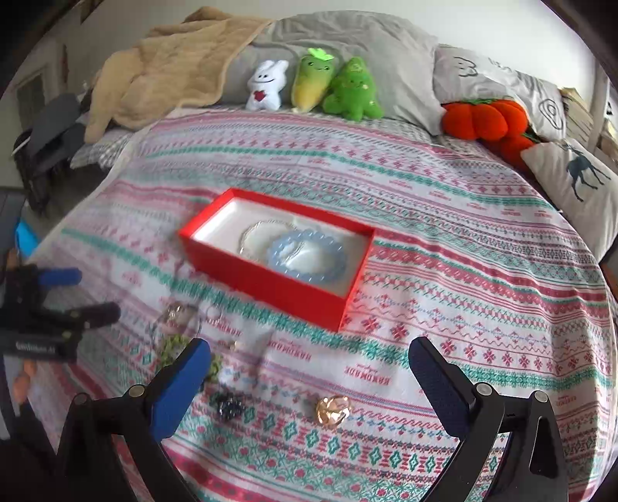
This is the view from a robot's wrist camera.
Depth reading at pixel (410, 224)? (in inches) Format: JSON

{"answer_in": 12.0}

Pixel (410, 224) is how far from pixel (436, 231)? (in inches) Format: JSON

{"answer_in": 1.5}

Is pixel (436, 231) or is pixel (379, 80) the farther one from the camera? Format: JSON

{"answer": "pixel (379, 80)"}

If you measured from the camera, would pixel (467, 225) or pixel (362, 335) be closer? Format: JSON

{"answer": "pixel (362, 335)"}

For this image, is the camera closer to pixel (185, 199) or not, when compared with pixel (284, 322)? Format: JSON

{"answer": false}

